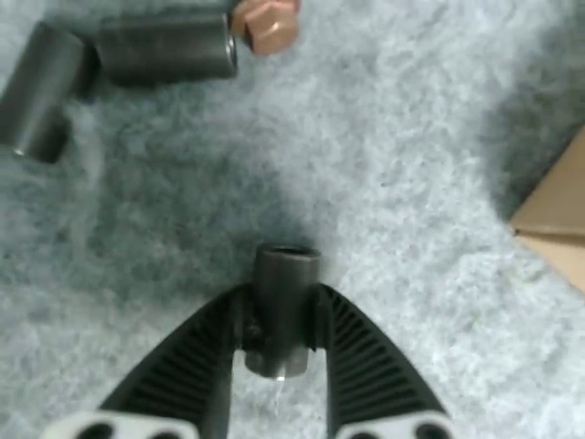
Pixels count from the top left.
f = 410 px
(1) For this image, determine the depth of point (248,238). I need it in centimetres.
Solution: It's about 12.0 cm away.
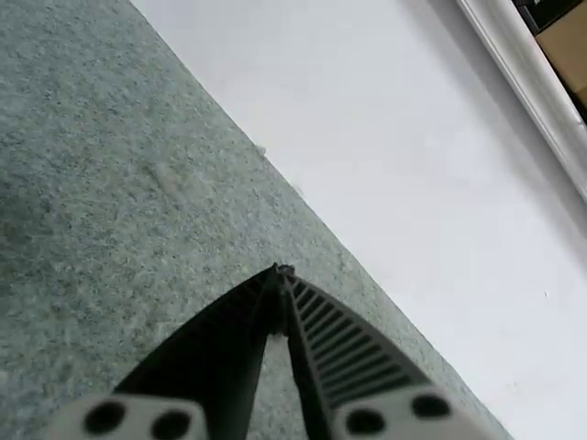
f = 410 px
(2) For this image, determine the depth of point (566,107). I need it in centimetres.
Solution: It's about 36.8 cm away.
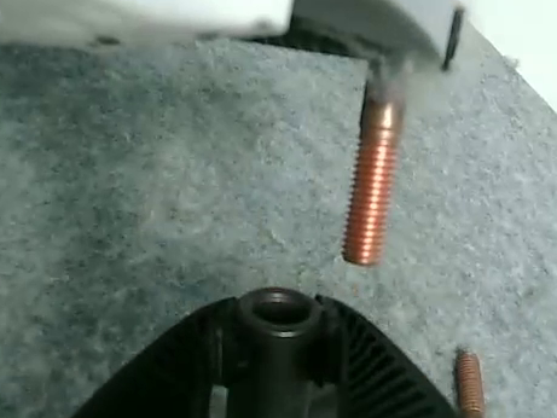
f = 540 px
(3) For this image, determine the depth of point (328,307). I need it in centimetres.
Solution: It's about 11.9 cm away.
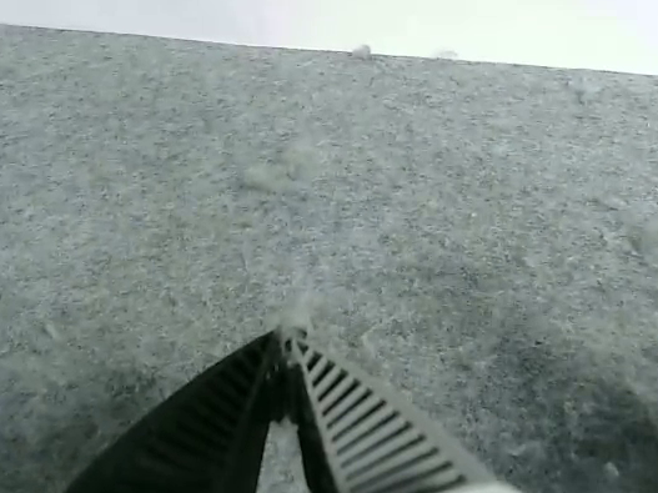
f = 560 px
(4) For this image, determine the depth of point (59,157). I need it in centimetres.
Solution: It's about 33.4 cm away.
